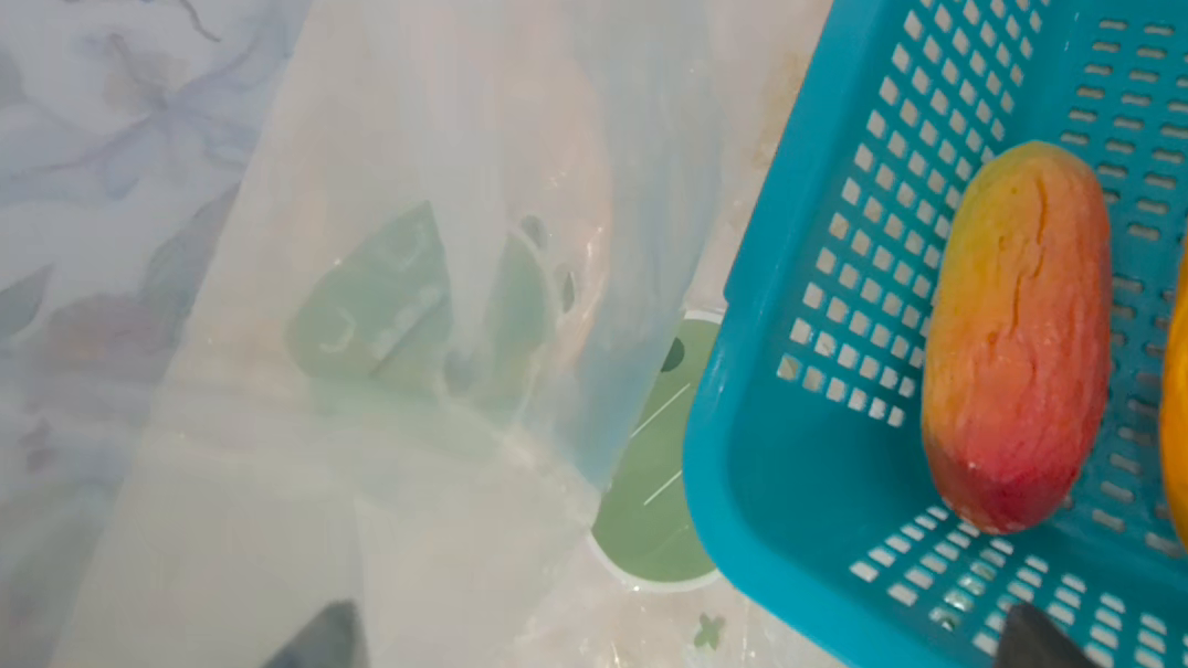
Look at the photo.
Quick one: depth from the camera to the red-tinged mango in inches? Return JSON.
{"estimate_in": 8.4}

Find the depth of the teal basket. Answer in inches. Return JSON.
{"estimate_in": 8.5}

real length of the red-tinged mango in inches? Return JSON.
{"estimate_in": 4.4}

